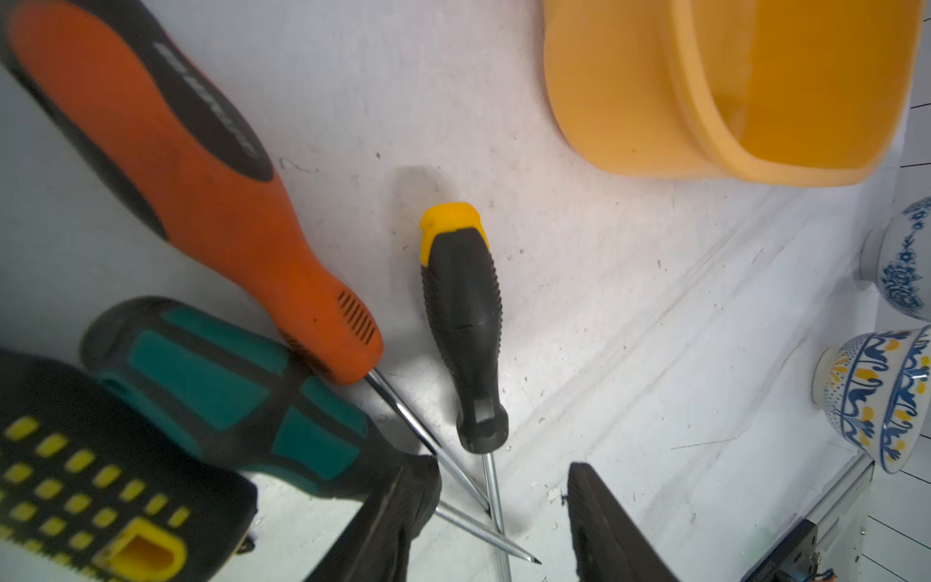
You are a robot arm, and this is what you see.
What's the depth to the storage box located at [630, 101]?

98 millimetres

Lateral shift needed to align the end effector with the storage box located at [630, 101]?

Right by 46 millimetres

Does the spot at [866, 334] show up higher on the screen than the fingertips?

Yes

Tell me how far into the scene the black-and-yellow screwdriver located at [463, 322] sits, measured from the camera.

102 millimetres

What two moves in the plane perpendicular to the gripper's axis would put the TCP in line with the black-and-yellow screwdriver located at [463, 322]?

Left by 4 millimetres, up by 34 millimetres

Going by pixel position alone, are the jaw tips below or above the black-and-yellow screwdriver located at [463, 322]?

Below

